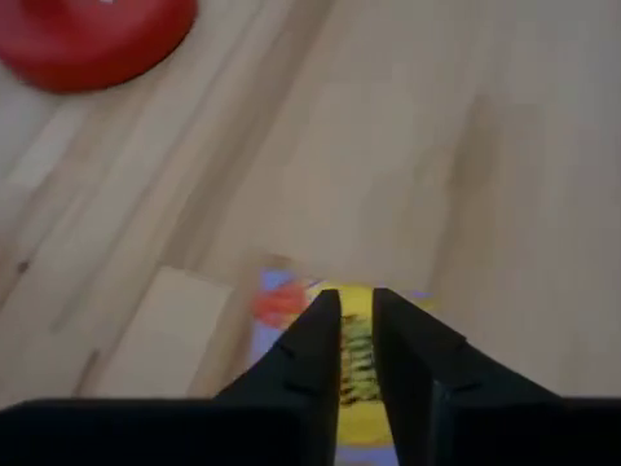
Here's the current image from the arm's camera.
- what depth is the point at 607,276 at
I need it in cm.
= 20.6
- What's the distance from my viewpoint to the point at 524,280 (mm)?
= 208
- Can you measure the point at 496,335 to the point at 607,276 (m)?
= 0.066
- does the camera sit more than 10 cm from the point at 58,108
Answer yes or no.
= yes
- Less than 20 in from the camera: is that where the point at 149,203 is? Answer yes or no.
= yes
